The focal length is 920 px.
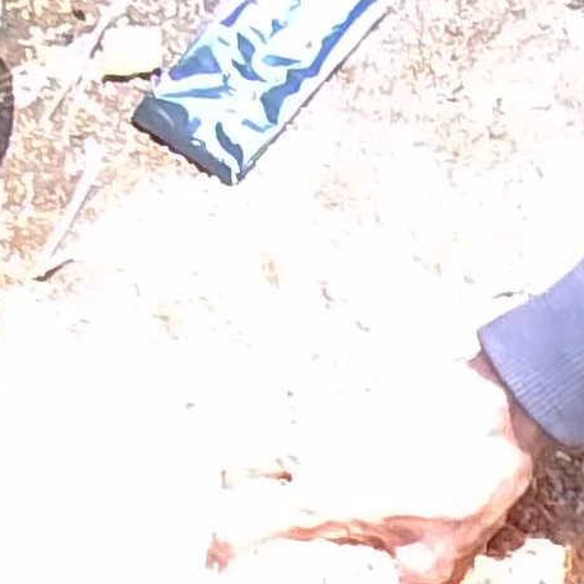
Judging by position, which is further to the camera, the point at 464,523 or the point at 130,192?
the point at 130,192

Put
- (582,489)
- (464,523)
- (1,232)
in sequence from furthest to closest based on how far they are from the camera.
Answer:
1. (1,232)
2. (582,489)
3. (464,523)

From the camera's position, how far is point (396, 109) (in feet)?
1.72

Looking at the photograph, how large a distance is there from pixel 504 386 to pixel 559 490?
0.393 ft

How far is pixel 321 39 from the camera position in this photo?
0.53m

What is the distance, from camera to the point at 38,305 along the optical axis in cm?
48.4

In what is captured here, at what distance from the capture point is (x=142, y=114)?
1.716ft

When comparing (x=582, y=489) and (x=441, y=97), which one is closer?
(x=582, y=489)

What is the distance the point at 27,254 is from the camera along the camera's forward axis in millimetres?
500

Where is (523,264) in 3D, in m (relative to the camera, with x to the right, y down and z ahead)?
(0.125, -0.015, 0.490)

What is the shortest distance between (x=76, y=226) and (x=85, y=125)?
63 millimetres

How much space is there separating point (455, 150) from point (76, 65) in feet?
0.74

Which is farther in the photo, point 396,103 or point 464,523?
point 396,103

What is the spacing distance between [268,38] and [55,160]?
0.14m

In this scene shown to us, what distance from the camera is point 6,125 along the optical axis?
0.53 meters

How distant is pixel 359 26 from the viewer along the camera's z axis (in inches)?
21.21

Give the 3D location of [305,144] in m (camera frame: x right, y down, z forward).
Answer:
(0.008, -0.084, 0.514)

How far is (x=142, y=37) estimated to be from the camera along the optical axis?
544 millimetres

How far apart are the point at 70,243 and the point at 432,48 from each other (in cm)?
23.7

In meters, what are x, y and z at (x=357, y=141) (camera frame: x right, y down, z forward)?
(0.037, -0.086, 0.516)

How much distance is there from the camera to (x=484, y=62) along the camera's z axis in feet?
1.75

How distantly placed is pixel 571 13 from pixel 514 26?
3.6cm

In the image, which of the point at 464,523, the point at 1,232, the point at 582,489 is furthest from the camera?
the point at 1,232
